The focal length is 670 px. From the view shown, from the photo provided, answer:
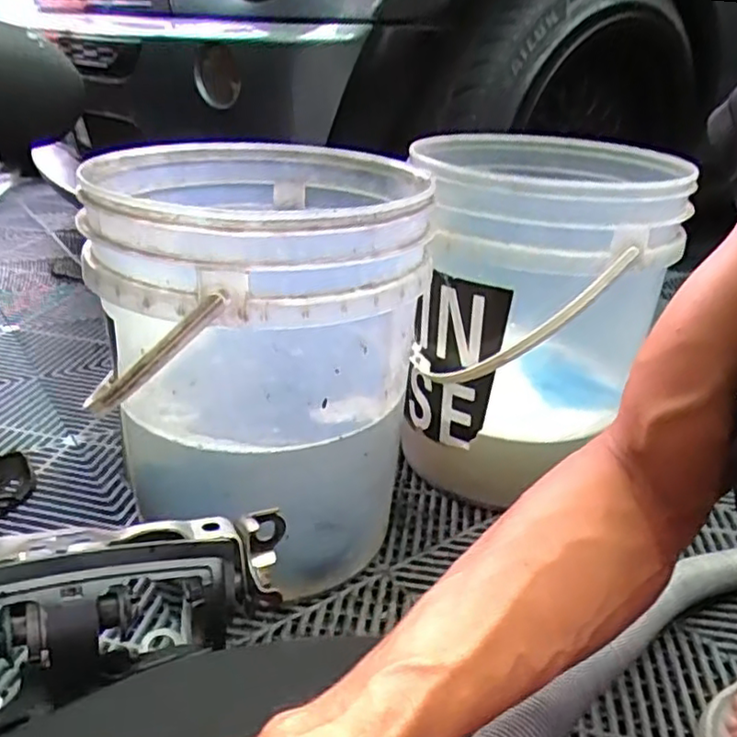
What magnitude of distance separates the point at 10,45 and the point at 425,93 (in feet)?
2.009

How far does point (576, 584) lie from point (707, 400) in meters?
0.106

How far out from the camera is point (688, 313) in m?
0.313

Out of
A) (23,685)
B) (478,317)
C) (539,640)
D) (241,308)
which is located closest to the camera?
(539,640)

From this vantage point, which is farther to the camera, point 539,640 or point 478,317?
point 478,317

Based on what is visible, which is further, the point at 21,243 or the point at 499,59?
the point at 21,243

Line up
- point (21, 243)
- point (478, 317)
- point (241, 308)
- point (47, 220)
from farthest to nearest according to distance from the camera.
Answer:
point (47, 220), point (21, 243), point (478, 317), point (241, 308)

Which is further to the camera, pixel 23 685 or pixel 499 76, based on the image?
pixel 499 76

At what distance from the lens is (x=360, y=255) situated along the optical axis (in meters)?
0.487

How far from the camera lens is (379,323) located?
52.9 centimetres

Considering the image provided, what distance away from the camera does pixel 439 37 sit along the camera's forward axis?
0.943 meters

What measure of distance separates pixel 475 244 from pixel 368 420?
20.0 centimetres

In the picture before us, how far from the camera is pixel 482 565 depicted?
33.1 centimetres

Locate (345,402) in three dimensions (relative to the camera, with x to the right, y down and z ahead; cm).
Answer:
(-2.0, 2.9, 56.6)

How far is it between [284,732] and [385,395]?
34.0 centimetres

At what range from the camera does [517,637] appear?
0.306 m

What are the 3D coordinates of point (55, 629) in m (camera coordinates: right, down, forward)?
(-0.177, 0.148, 0.379)

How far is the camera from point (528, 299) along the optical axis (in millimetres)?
655

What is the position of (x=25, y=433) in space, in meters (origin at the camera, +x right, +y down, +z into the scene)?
(-0.445, 0.084, 0.869)

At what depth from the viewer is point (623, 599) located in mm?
329

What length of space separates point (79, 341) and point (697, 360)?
3.352 feet

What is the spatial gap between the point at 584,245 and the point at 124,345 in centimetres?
41.1

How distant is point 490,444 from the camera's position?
73.5 centimetres
